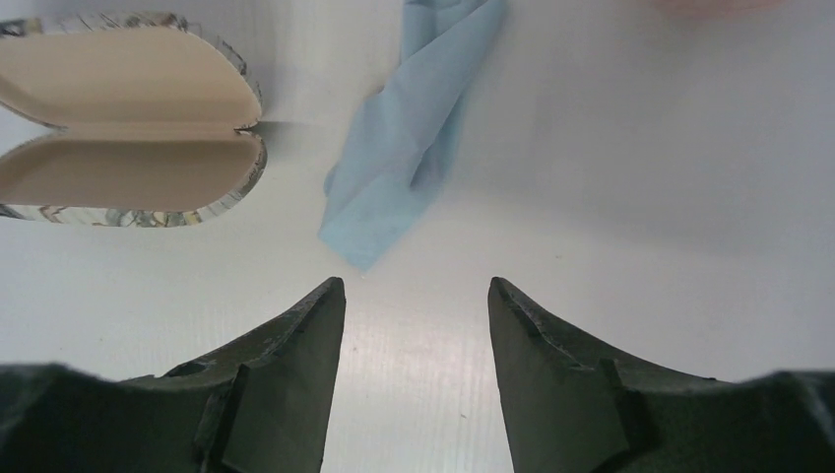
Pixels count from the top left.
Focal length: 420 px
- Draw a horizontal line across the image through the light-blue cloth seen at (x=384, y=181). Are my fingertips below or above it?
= below
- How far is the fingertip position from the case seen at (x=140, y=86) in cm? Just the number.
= 17.1
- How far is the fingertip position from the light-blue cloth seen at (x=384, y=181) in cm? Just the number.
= 5.0
